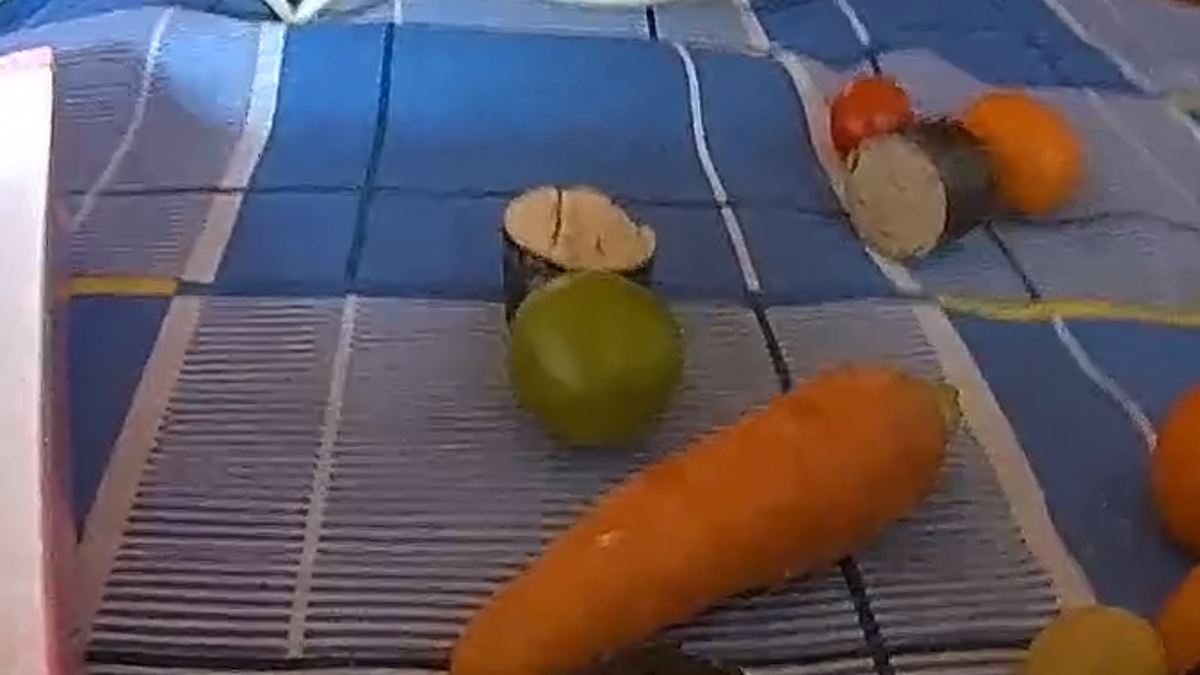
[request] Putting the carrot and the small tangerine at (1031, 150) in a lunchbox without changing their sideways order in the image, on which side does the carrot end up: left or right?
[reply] left
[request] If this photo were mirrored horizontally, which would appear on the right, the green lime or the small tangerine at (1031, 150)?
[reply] the green lime
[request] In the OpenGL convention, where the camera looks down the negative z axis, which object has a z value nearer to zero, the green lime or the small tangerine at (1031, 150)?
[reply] the green lime
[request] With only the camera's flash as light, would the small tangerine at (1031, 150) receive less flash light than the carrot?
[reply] yes
